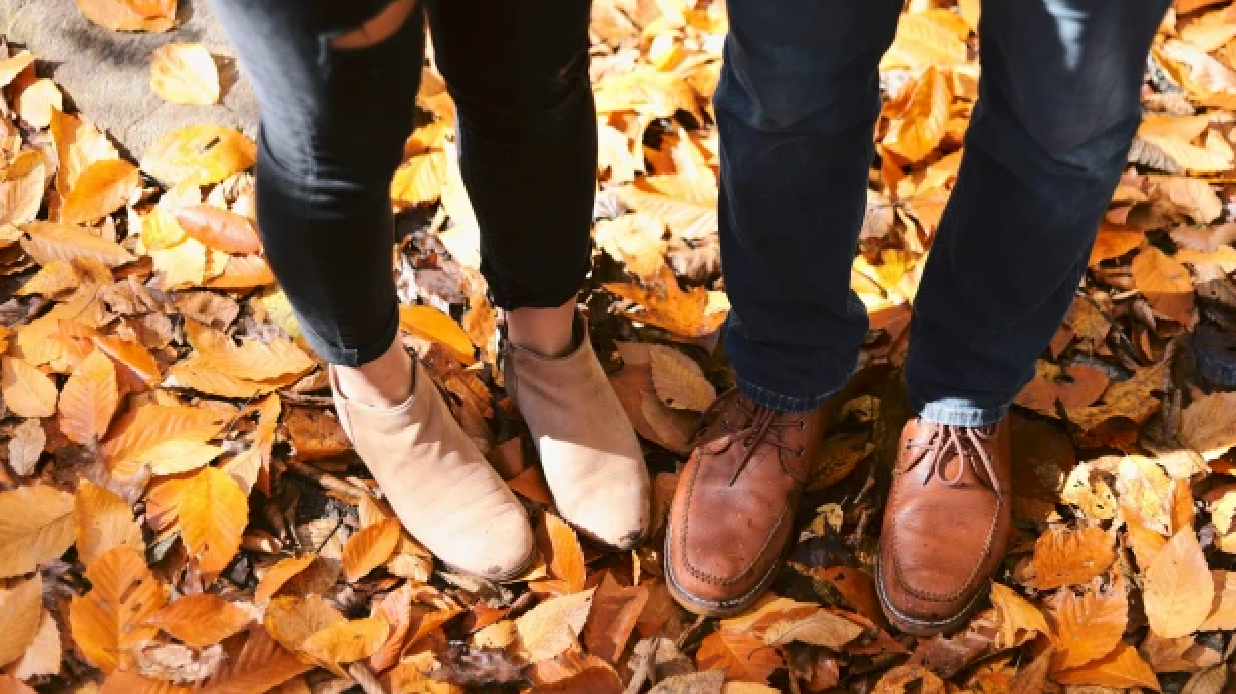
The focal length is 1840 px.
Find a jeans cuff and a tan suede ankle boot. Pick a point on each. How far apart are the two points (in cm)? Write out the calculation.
Jeans cuff: at (783, 400), depth: about 179.6 cm
Tan suede ankle boot: at (582, 440), depth: about 182.9 cm
Difference in the image plane: about 20.3 cm
Depth difference = 182.9 - 179.6 = 3.3 cm
Distance = sqrt(difference in the image plane^2 + depth difference^2) = sqrt(20.3^2 + 3.3^2) = 20.6 cm
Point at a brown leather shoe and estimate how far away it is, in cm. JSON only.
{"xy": [737, 502], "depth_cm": 179.5}
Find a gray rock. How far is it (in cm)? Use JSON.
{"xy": [87, 45], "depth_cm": 221.5}
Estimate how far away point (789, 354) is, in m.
1.758
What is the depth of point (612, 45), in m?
2.320
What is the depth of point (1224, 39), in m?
2.309
